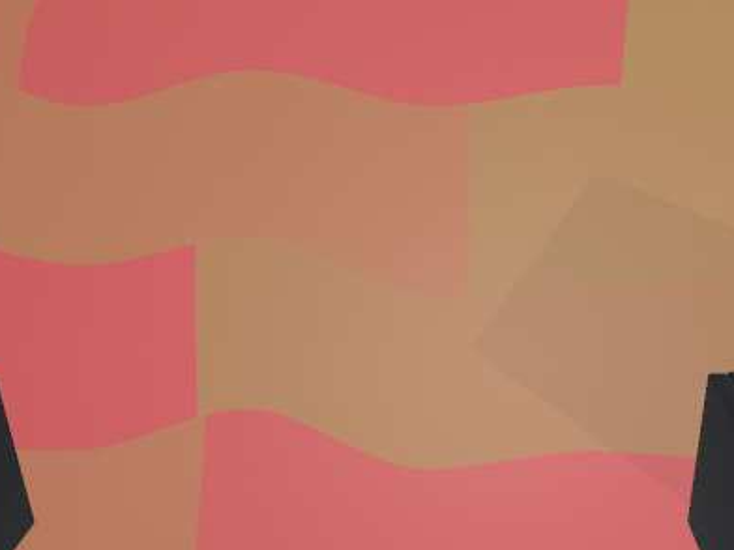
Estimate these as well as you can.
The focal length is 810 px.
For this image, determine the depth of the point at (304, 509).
approximately 16.1 centimetres
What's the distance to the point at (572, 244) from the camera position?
approximately 15.8 centimetres
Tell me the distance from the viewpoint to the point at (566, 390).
approximately 15.7 centimetres
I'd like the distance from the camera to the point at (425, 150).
approximately 16.3 centimetres
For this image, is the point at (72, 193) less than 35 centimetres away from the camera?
yes
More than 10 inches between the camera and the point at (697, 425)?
no
